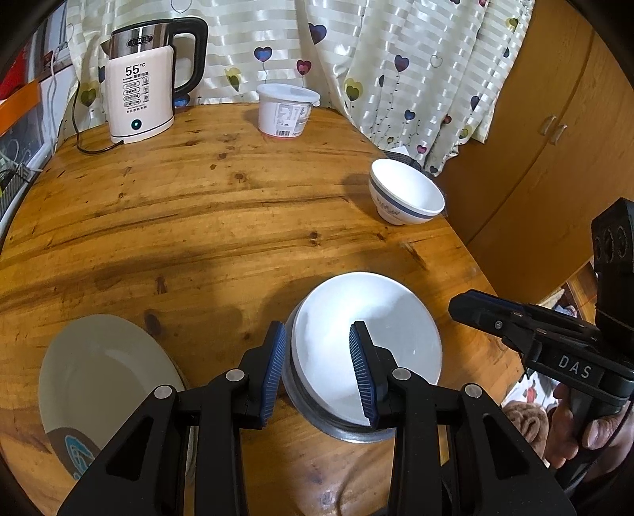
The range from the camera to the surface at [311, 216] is 30 cm.
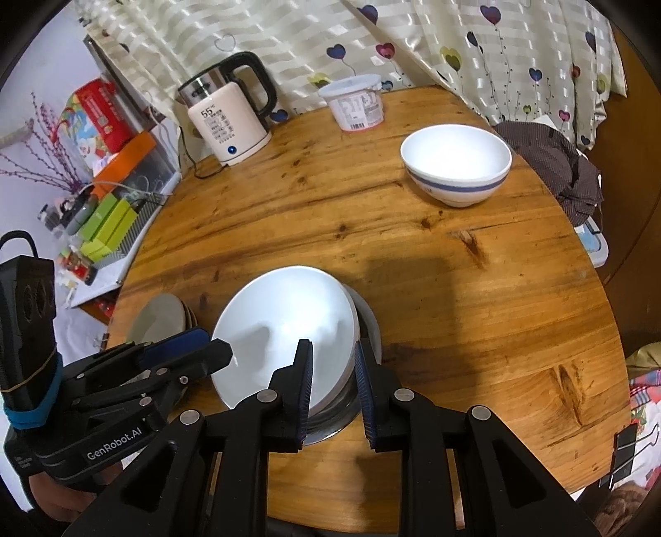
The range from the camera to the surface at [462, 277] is 20 cm.
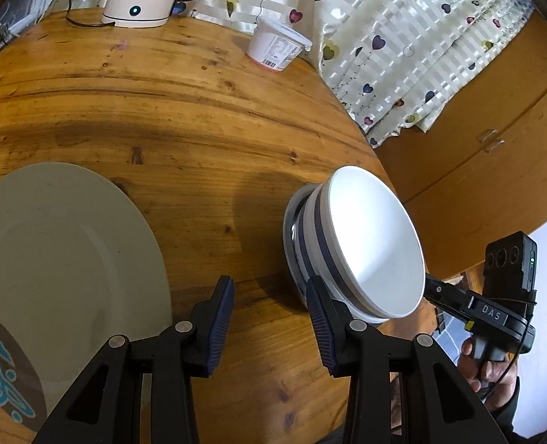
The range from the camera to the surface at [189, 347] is 7 cm.
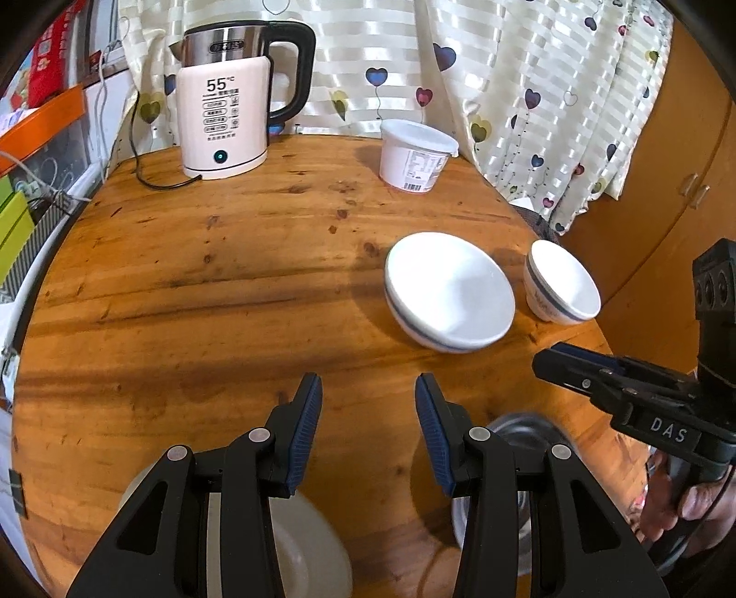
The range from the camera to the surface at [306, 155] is 42 cm.
